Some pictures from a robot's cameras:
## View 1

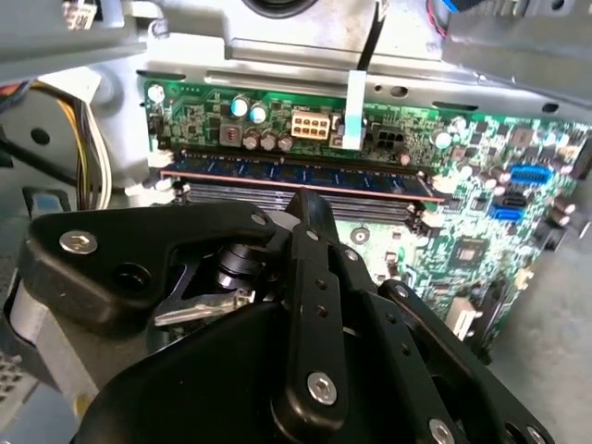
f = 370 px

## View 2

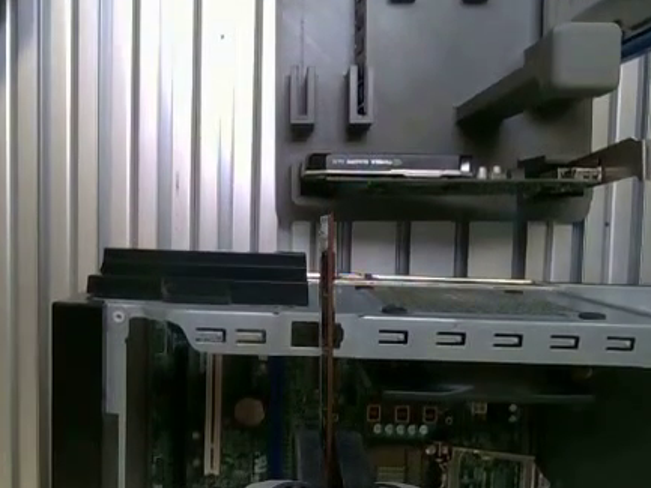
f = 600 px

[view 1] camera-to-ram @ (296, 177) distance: 17.8 cm.
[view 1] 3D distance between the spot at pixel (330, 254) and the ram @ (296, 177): 6.4 cm.
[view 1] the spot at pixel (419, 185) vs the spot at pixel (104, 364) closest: The spot at pixel (104, 364).
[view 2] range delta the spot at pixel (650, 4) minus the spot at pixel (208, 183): -9.4 cm.
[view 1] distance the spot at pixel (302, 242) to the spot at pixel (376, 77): 11.9 cm.
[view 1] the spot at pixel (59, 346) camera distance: 6.4 cm.
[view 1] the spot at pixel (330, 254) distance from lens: 12.4 cm.
